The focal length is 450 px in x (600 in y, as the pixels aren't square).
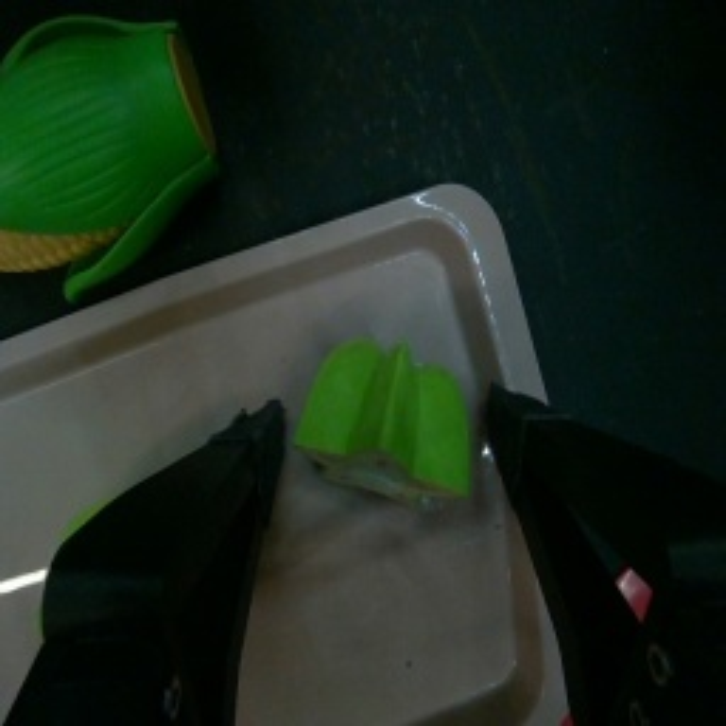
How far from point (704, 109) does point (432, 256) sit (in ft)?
0.353

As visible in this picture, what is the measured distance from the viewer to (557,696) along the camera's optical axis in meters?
0.156

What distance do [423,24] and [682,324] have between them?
4.82 inches

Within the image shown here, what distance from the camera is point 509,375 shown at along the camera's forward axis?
14.9cm

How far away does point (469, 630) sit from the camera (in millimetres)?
160

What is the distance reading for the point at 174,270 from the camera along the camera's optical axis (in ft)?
0.482

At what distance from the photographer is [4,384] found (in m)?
0.140

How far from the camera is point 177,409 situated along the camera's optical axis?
0.487 feet

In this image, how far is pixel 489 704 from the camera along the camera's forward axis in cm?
16.0

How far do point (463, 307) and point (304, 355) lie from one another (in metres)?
0.055

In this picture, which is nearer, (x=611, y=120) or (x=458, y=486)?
(x=458, y=486)

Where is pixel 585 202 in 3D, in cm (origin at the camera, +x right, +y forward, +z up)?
(7.8, 15.6, 4.2)

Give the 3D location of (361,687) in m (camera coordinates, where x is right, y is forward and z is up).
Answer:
(-0.001, 0.158, -0.087)

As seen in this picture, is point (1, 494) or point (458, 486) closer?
point (458, 486)

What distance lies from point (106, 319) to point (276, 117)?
0.073 meters

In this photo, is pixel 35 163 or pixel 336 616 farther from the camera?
pixel 336 616

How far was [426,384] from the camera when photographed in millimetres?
128

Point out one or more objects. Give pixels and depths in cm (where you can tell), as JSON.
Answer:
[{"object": "pink tray", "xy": [256, 611]}, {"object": "starfruit", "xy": [395, 415], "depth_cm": 11.4}]
